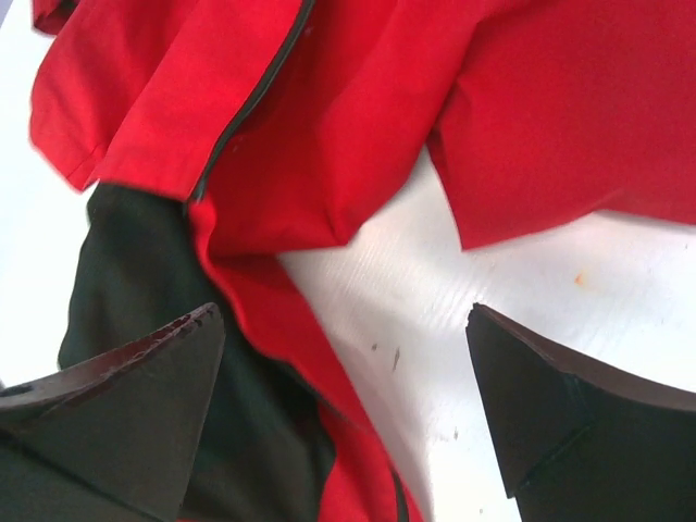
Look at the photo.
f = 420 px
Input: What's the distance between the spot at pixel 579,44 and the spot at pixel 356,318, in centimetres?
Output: 19.7 centimetres
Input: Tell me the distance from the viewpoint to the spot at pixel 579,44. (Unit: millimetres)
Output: 200 millimetres
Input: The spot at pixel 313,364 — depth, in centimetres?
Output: 23.5 centimetres
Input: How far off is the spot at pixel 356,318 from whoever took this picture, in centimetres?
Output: 28.8 centimetres
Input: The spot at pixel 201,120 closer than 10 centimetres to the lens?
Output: nope
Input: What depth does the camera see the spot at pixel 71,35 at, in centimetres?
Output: 32.6 centimetres
